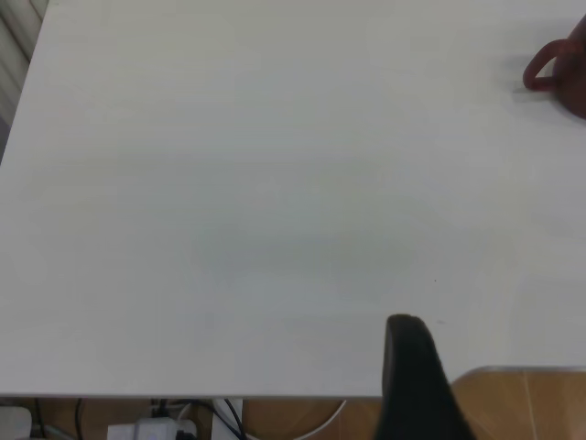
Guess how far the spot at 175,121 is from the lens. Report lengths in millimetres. 563
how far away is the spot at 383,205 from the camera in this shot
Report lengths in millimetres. 516
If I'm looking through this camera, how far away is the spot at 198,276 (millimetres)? 492
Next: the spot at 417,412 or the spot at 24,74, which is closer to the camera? spot at 417,412
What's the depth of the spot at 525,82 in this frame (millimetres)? 546
